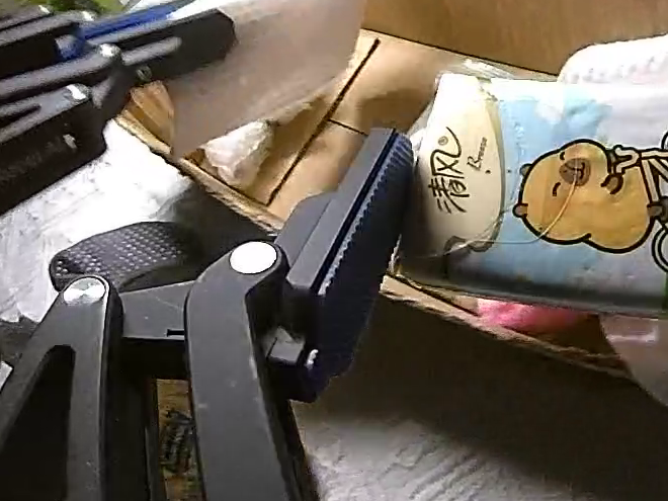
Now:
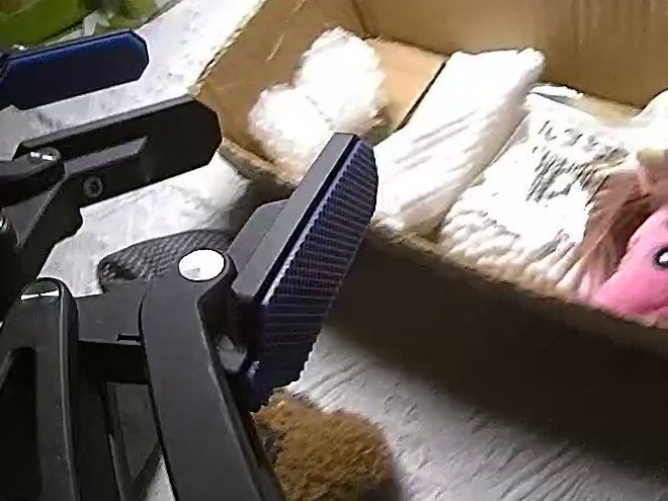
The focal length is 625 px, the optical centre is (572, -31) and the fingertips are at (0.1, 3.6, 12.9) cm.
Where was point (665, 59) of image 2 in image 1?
[585, 25]
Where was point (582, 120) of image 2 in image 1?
[492, 97]
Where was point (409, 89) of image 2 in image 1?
[342, 72]
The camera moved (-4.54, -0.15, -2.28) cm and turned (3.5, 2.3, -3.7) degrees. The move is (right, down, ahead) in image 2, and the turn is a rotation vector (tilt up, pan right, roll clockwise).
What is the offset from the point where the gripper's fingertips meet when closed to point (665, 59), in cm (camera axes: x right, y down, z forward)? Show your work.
In image 1: (585, 25)
Lens distortion: small
Corrected for the turn = (585, 25) rotated by (-3.5, -2.3, 3.7) degrees = (555, 64)
Shift in x = 555 - 665 = -110 px
Pixels from centre = 555 - 572 = -17 px
Depth = (focal length · move right - pixels from centre · move ahead) / shift = (625 · (-4.54) - (-17) · (-2.28)) / (-110) = (-2837.5 - 38.76) / (-110) = -2876.26 / (-110) = 26.1 cm
Right of the camera = (x - centre x) · depth / focal length = (665 - 572) · 26.1 / 625 = 3.9 cm
Down from the camera = (y - centre y) · depth / focal length = (59 - (-31)) · 26.1 / 625 = 3.8 cm
From the fingertips = (right, down, depth) - fingertips = (3.9, 3.8, 26.1) - (0.1, 3.6, 12.9) = (3.8, 0.2, 13.2) cm
Between the fingers? no
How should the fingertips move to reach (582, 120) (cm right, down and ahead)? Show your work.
In image 1: (492, 97)
Lens distortion: small
Corrected for the turn = (492, 97) rotated by (-3.5, -2.3, 3.7) degrees = (455, 132)
Shift in x = 455 - 582 = -127 px
Pixels from centre = 455 - 572 = -117 px
Depth = (focal length · move right - pixels from centre · move ahead) / shift = (625 · (-4.54) - (-117) · (-2.28)) / (-127) = (-2837.5 - 266.76) / (-127) = -3104.26 / (-127) = 24.4 cm
Right of the camera = (x - centre x) · depth / focal length = (582 - 572) · 24.4 / 625 = 0.4 cm
Down from the camera = (y - centre y) · depth / focal length = (120 - (-31)) · 24.4 / 625 = 5.9 cm
From the fingertips = (right, down, depth) - fingertips = (0.4, 5.9, 24.4) - (0.1, 3.6, 12.9) = (0.3, 2.3, 11.5) cm
Between the fingers? no
